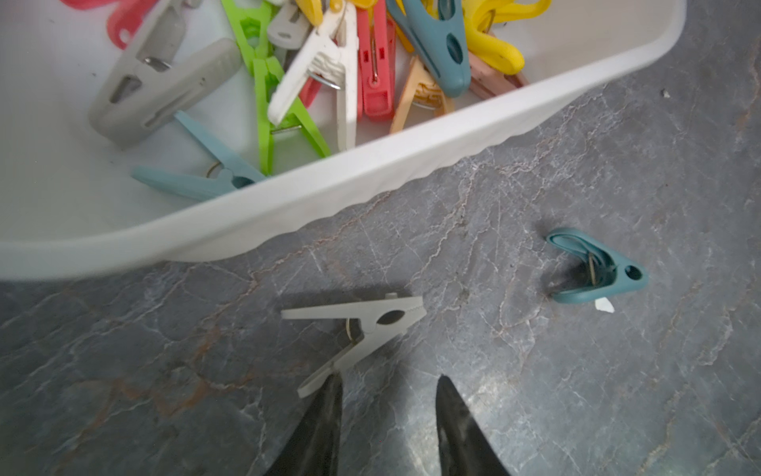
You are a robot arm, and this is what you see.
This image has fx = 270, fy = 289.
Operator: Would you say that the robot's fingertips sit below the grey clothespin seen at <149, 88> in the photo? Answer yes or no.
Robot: Yes.
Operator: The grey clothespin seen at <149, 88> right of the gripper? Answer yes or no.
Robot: no
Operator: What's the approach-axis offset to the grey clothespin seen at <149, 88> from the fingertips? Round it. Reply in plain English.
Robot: Along the gripper's pointing direction, the grey clothespin seen at <149, 88> lies ahead of the fingertips by 0.05 metres.
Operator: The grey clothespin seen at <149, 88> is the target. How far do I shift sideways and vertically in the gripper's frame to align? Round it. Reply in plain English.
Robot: The alignment correction needed for the grey clothespin seen at <149, 88> in the gripper frame is 0.09 metres to the left and 0.09 metres up.
